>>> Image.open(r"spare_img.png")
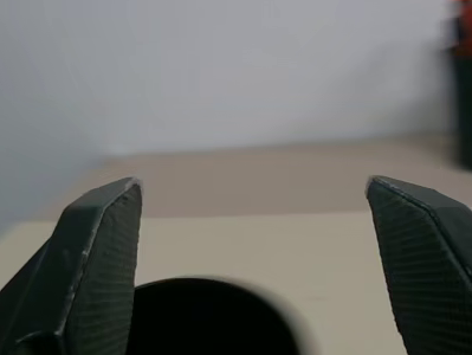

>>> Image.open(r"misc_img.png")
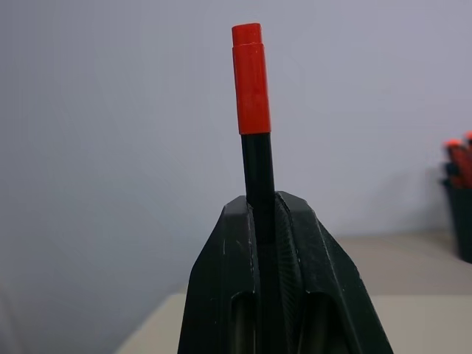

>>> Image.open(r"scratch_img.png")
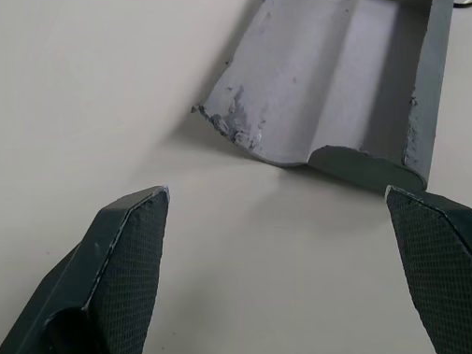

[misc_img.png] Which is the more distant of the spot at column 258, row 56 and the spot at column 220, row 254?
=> The spot at column 258, row 56.
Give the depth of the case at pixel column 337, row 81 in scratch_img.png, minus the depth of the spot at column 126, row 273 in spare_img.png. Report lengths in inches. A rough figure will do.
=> 5 inches.
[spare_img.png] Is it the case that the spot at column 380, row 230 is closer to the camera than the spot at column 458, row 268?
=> No.
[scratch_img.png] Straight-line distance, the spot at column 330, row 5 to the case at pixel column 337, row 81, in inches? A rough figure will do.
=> 3 inches.
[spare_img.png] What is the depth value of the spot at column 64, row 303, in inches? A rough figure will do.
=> 2 inches.
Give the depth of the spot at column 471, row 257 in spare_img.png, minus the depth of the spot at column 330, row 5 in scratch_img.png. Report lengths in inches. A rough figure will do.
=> -8 inches.
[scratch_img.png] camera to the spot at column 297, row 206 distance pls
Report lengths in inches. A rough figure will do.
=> 7 inches.
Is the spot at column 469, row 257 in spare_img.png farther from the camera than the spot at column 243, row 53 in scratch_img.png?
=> No.
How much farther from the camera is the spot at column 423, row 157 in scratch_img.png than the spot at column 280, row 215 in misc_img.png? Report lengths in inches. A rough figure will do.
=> 3 inches.
